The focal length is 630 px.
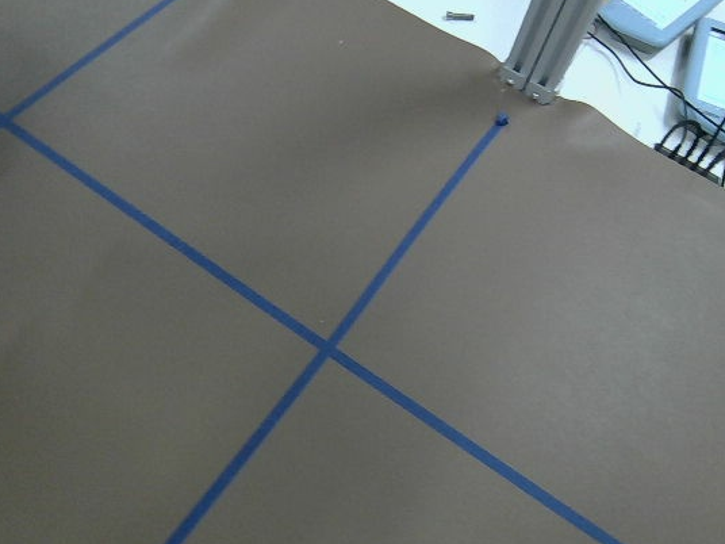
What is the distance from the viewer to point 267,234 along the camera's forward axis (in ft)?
1.940

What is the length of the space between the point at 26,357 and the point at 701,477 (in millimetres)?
567

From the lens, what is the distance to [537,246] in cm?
61.1

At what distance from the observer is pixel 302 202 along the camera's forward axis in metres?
0.611

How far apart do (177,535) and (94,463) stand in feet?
0.280

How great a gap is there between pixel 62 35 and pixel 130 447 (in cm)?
45.7

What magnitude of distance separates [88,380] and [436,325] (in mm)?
294

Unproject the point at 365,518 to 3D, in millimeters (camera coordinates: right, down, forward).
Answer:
(3, 189, 485)

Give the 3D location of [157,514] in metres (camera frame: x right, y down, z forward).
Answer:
(-0.152, 0.180, 0.474)

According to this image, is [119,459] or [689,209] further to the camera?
[689,209]

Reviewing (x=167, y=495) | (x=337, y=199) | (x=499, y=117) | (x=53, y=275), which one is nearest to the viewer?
(x=167, y=495)

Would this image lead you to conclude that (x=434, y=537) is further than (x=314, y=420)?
No

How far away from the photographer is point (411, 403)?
0.529 meters

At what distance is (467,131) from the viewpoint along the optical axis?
2.197ft

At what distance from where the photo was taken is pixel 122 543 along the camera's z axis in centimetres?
46.4

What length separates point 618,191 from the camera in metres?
0.651

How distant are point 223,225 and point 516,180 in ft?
0.984

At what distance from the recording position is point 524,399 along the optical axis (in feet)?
1.768

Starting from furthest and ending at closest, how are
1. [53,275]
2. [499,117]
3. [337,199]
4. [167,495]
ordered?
[499,117] → [337,199] → [53,275] → [167,495]

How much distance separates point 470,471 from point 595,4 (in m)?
0.446

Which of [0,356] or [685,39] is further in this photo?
[685,39]

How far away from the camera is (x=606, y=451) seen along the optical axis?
0.524m

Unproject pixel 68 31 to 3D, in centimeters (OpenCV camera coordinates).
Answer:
(-32.1, -26.2, 68.5)
